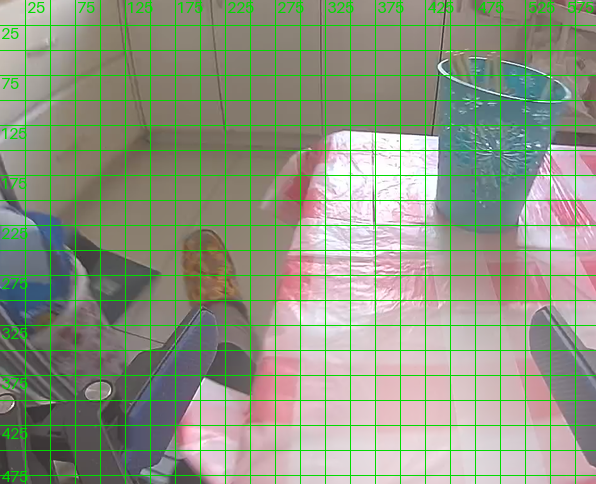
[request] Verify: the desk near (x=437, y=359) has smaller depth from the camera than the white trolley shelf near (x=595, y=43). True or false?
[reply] true
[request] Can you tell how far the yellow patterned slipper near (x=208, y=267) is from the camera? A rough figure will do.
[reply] 78 cm
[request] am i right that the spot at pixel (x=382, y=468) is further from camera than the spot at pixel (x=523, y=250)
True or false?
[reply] false
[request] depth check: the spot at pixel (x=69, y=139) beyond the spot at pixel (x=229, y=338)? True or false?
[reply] true
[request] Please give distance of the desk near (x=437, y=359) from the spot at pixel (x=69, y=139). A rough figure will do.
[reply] 124 cm
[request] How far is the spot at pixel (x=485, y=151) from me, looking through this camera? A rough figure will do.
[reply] 31 cm
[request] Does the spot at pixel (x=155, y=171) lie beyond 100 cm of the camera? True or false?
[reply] true
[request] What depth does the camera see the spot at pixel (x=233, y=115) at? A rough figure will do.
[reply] 134 cm
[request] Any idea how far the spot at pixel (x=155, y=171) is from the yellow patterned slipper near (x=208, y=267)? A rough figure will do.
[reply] 74 cm
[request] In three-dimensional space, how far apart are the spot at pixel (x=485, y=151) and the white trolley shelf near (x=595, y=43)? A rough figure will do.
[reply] 76 cm
